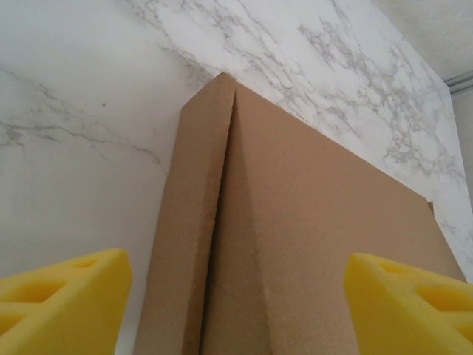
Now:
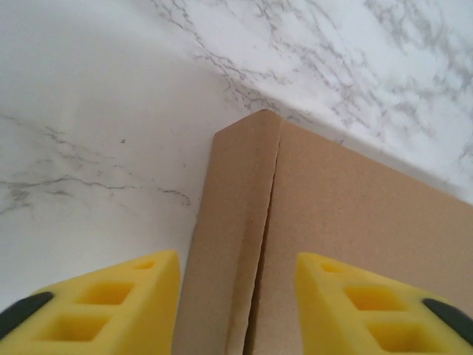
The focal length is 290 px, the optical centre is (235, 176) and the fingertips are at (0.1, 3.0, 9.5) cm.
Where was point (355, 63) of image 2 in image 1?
[293, 71]
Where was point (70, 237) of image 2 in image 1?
[56, 176]
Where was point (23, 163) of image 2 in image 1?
[18, 109]
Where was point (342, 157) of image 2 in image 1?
[292, 125]
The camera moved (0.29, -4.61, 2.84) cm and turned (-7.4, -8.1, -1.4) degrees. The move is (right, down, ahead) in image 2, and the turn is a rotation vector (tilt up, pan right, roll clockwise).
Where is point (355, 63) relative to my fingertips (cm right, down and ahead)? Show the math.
In image 1: (293, 71)
Lens distortion: small
Corrected for the turn = (293, 71) rotated by (7.4, 8.1, 1.4) degrees = (345, 23)
Parallax in y = 23 − 63 = -40 px
Pixels from centre = 23 − 176 = -153 px
Depth = (focal length × move down − pixels from centre × move ahead) ÷ parallax = (290 × (-4.61) − (-153) × 2.84) ÷ (-40) = (-1336.9 − (-434.52)) ÷ (-40) = -902.38 ÷ (-40) = 22.6 cm
Right of the camera = (x − centre x) × depth ÷ focal length = (355 − 235) × 22.6 ÷ 290 = 9.4 cm
Down from the camera = (y − centre y) × depth ÷ focal length = (63 − 176) × 22.6 ÷ 290 = -8.8 cm
Offset = (right, down, depth) − fingertips = (9.4, -8.8, 22.6) − (0.1, 3.0, 9.5) = (9.3, -11.8, 13.1) cm
Is that point where the fingertips would close? no
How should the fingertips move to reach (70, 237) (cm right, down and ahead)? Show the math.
In image 1: (56, 176)
Lens distortion: small
Corrected for the turn = (56, 176) rotated by (7.4, 8.1, 1.4) degrees = (108, 136)
Parallax in y = 136 − 237 = -101 px
Pixels from centre = 136 − 176 = -40 px
Depth = (focal length × move down − pixels from centre × move ahead) ÷ parallax = (290 × (-4.61) − (-40) × 2.84) ÷ (-101) = (-1336.9 − (-113.6)) ÷ (-101) = -1223.3 ÷ (-101) = 12.1 cm
Right of the camera = (x − centre x) × depth ÷ focal length = (70 − 235) × 12.1 ÷ 290 = -6.9 cm
Down from the camera = (y − centre y) × depth ÷ focal length = (237 − 176) × 12.1 ÷ 290 = 2.5 cm
Offset = (right, down, depth) − fingertips = (-6.9, 2.5, 12.1) − (0.1, 3.0, 9.5) = (-7.0, -0.5, 2.6) cm
Is that point where the fingertips would close? no
